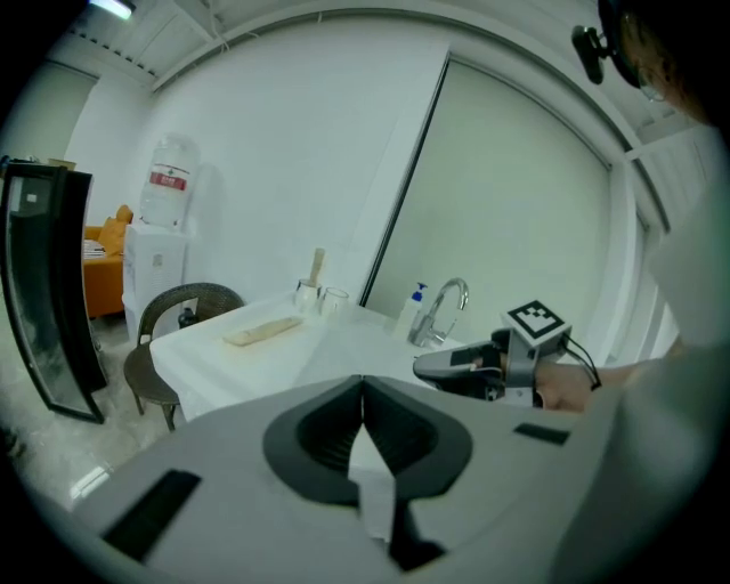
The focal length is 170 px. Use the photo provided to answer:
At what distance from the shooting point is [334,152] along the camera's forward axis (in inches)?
21.88

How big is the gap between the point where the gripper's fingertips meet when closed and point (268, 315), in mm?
386

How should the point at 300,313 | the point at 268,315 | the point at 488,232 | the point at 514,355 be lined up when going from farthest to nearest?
1. the point at 488,232
2. the point at 300,313
3. the point at 268,315
4. the point at 514,355

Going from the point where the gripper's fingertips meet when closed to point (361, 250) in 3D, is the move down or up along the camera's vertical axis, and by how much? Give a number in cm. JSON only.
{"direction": "up", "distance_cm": 20.1}

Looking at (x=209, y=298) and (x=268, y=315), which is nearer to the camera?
(x=268, y=315)

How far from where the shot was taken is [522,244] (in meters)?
0.653

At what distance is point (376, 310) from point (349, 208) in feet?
1.469

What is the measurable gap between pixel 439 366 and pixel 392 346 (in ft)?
1.202

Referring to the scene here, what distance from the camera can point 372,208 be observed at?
57.2 cm

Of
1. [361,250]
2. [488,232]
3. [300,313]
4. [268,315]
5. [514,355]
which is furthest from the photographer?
[488,232]

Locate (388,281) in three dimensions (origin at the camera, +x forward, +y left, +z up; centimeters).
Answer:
(75.6, -10.4, 4.8)

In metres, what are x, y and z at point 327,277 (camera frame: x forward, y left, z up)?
(0.627, 0.137, 0.053)

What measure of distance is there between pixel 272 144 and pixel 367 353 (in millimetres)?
943

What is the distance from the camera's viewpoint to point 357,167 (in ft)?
1.823

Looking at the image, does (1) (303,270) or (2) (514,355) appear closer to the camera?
(2) (514,355)

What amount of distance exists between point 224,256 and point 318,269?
576 millimetres

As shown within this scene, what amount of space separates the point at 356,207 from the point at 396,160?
0.234 m

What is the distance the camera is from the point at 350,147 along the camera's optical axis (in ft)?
1.792

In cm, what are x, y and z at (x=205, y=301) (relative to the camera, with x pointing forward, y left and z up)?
(64.8, 75.8, -4.7)

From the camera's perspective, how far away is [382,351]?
480mm

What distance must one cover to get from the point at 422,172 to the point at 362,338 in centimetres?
75.7

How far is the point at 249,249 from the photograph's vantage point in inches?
25.86

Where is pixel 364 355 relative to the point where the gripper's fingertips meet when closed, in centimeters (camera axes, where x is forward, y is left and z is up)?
(31.7, 0.9, -11.0)

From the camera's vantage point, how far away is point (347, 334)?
1.647 ft

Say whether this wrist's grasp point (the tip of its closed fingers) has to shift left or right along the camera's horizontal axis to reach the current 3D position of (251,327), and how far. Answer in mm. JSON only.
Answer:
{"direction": "left", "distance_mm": 247}

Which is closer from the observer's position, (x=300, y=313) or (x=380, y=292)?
(x=300, y=313)

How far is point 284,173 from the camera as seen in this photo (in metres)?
0.591
